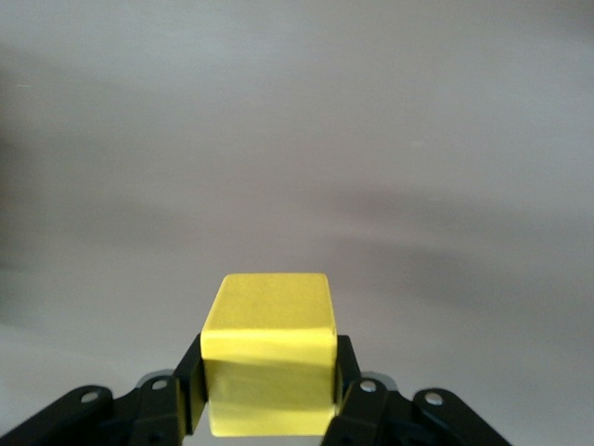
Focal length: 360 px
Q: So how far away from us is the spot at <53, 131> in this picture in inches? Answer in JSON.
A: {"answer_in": 16.8}
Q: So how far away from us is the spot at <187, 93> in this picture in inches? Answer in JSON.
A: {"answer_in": 15.8}
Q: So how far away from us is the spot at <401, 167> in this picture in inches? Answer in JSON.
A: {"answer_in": 16.2}
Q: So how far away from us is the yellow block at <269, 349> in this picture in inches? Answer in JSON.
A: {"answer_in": 5.1}
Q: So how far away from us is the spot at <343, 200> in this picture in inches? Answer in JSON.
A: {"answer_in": 16.8}
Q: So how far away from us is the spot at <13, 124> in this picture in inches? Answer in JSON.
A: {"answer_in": 16.8}
